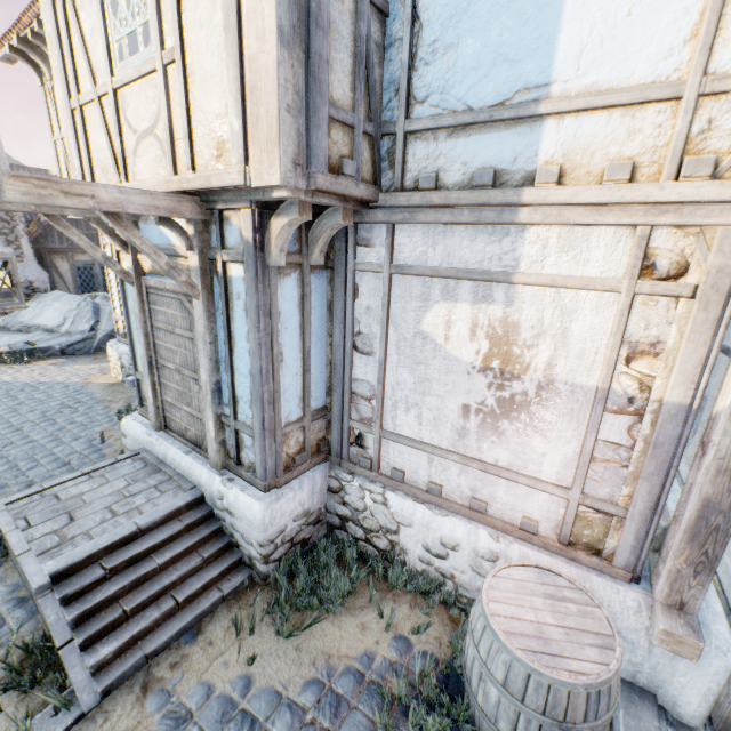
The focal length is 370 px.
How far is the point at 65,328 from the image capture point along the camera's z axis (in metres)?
12.0

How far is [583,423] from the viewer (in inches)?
119

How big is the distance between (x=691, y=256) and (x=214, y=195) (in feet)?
12.2

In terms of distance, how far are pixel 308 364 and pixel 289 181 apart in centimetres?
191

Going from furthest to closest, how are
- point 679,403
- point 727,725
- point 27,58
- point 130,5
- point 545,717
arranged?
point 27,58 → point 130,5 → point 727,725 → point 679,403 → point 545,717

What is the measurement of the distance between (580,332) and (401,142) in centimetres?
223

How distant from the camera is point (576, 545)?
3.31 metres

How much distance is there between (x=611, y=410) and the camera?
114 inches

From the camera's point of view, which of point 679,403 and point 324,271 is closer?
point 679,403

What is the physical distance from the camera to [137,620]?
3.35m

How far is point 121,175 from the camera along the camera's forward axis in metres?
3.92

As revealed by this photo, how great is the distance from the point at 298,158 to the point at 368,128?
846mm

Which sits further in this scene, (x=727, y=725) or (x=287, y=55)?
(x=727, y=725)

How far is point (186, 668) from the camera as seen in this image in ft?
10.6

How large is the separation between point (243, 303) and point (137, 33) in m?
2.52

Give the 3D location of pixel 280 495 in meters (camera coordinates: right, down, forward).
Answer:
(-0.93, 1.41, 3.98)

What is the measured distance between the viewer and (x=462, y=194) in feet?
10.0

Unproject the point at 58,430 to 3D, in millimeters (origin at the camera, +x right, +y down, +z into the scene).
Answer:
(-5906, 1243, 7039)

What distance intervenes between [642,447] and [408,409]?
2.00 m

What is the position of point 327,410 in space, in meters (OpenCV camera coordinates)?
(-0.47, 0.55, 4.49)

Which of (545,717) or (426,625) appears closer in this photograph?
(545,717)

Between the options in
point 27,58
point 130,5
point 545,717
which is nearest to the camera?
point 545,717

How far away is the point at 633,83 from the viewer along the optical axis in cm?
239
